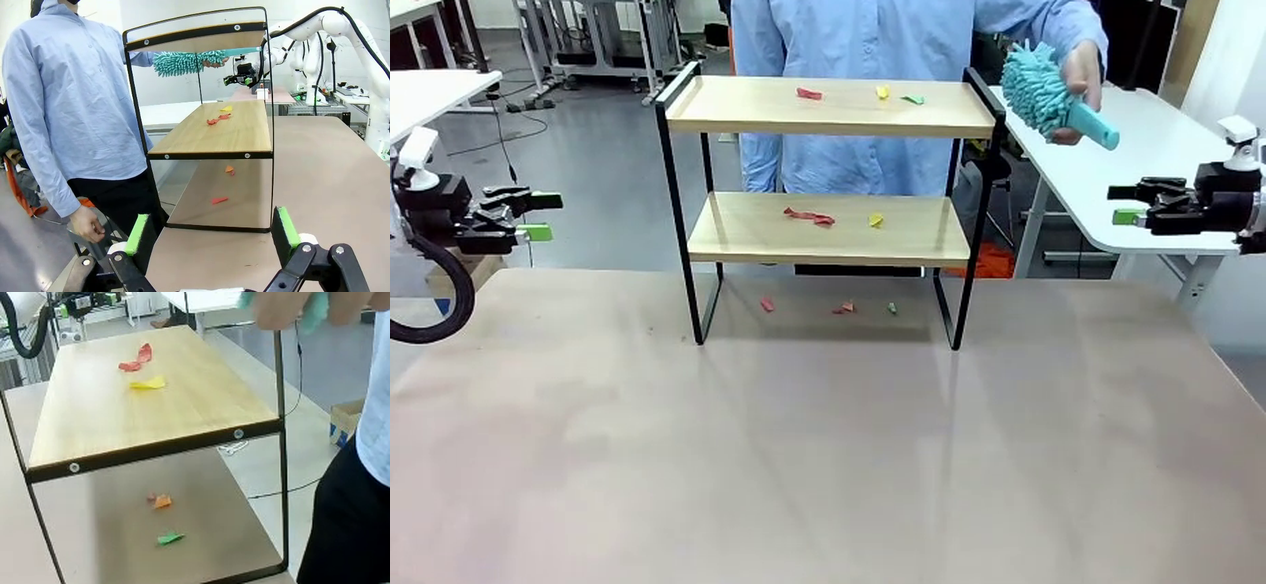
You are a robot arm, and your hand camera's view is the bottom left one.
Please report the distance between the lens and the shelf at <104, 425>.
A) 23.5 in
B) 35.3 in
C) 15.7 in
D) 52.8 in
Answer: C
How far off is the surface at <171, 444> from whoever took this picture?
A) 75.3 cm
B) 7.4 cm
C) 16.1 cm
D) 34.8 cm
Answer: D
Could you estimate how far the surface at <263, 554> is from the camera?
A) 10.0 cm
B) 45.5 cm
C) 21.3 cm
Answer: B
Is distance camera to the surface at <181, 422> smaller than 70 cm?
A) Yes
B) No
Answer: A
